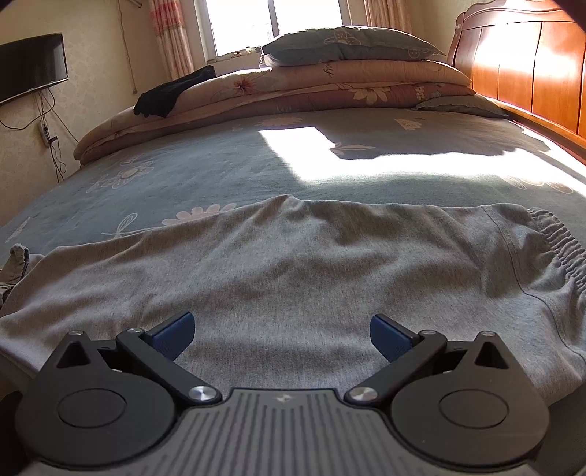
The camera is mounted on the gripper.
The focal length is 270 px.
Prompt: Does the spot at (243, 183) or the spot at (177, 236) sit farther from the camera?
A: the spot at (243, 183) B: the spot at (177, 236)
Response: A

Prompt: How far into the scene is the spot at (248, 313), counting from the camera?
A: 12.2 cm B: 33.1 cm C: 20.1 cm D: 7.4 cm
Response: C

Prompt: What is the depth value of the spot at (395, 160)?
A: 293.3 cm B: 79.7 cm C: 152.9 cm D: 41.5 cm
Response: D

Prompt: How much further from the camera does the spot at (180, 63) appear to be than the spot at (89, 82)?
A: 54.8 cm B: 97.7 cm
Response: A

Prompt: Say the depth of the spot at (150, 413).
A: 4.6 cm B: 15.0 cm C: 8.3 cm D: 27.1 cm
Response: A

